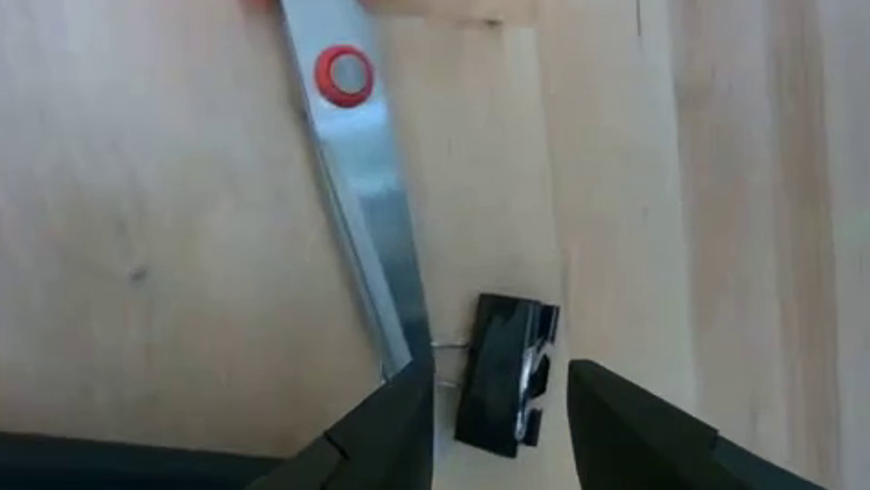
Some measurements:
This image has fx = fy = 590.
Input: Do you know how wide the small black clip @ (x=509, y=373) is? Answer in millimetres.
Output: About 19 millimetres across.
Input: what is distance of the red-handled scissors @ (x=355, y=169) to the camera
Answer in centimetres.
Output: That's 11.3 centimetres.
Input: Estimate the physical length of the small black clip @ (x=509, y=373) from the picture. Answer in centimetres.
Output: I'd say 3.3 centimetres.
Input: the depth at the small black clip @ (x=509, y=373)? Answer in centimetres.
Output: Maybe 12.5 centimetres.
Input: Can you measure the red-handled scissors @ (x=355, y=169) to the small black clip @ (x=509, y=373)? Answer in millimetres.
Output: It comes to 52 millimetres.
